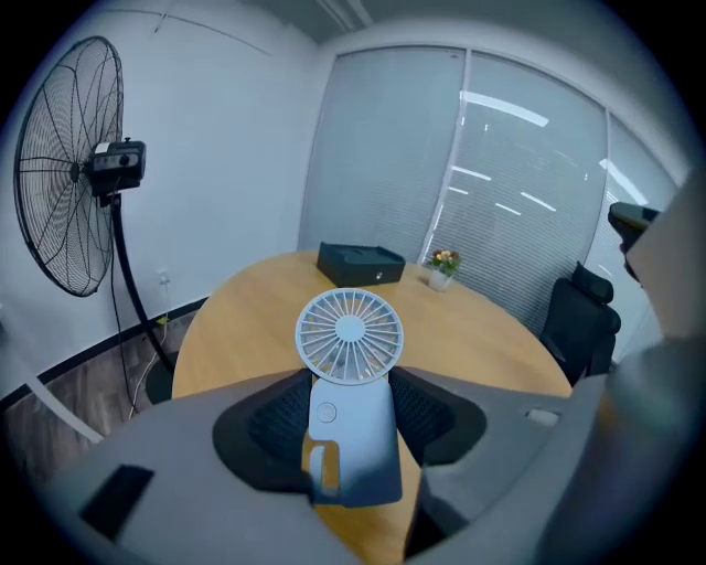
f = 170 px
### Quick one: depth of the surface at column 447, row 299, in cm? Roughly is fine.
The camera is separated from the surface at column 447, row 299 by 52 centimetres.

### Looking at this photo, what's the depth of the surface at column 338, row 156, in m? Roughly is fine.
The surface at column 338, row 156 has a depth from the camera of 1.14 metres.

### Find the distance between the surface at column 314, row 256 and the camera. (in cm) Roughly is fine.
The surface at column 314, row 256 has a depth from the camera of 59 centimetres.

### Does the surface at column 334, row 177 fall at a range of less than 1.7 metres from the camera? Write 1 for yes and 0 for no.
1

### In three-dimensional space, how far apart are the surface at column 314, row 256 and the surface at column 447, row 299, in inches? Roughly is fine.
The straight-line distance between the surface at column 314, row 256 and the surface at column 447, row 299 is 19 inches.

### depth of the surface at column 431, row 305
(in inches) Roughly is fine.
In camera coordinates, the surface at column 431, row 305 has a depth of 18 inches.

